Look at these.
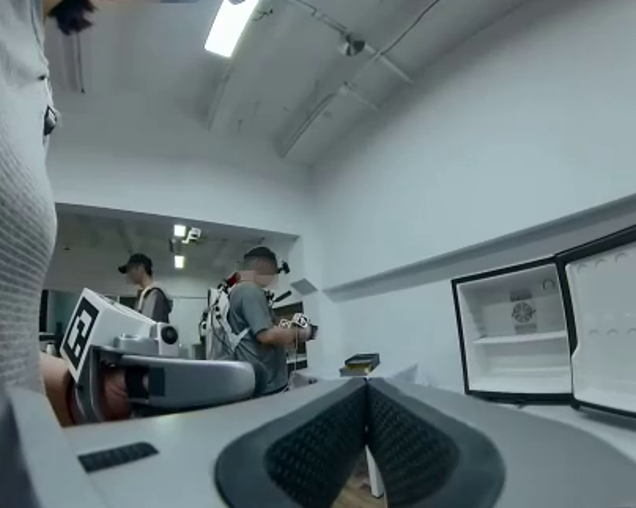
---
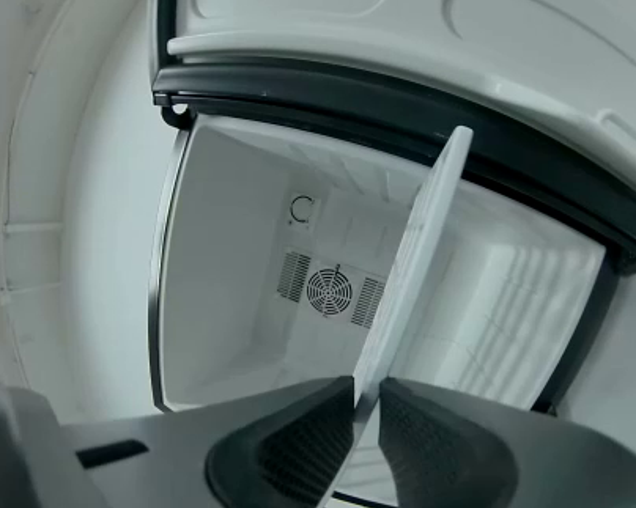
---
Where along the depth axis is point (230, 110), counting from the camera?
Depth: 0.20 m.
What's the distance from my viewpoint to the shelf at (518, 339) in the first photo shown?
Around 0.62 m.
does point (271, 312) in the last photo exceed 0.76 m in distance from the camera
no
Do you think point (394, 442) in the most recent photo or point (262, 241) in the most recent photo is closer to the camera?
Point (394, 442) in the most recent photo, it seems.
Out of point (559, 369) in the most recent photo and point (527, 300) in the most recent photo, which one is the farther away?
Point (527, 300) in the most recent photo is the farther one.
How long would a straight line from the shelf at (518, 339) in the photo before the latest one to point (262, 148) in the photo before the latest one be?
It comes to 2.99 m.
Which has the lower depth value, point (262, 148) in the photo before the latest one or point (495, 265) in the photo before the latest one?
It's point (495, 265) in the photo before the latest one.
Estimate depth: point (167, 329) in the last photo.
It's about 0.28 m away.
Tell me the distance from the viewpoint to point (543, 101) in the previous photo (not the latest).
Close to 0.86 m.
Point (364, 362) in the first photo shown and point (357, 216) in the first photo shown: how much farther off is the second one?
Point (357, 216) in the first photo shown is 0.68 m farther back.
